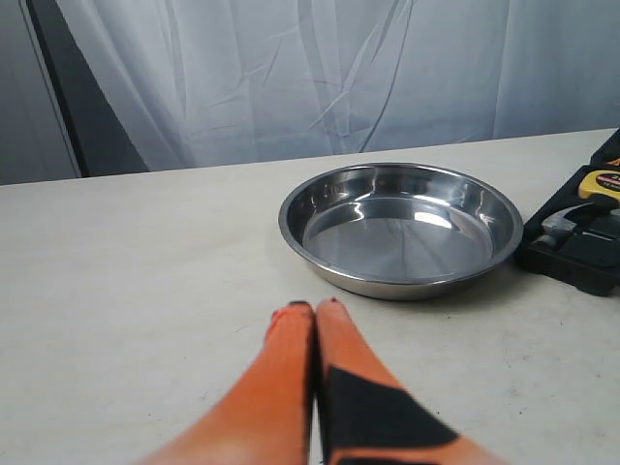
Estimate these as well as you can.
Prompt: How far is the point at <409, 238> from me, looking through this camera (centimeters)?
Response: Approx. 52.2 centimeters

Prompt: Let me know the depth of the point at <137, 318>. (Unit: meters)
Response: Approx. 0.427 meters

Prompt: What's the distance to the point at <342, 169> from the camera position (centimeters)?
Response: Approx. 58.9 centimeters

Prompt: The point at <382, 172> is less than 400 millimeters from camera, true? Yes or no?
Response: No

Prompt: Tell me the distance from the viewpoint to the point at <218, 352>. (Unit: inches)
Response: Approx. 15.3 inches

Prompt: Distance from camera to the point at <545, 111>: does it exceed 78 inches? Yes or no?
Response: No

